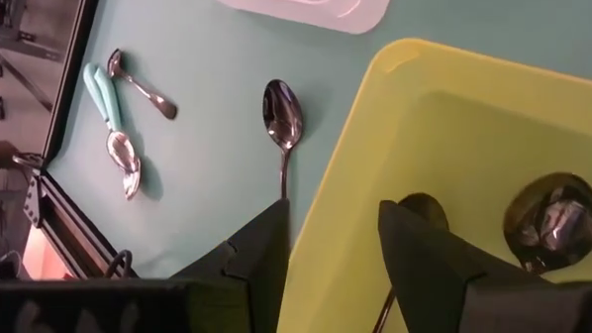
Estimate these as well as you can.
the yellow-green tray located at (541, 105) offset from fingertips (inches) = right 4; up 1; forward 3
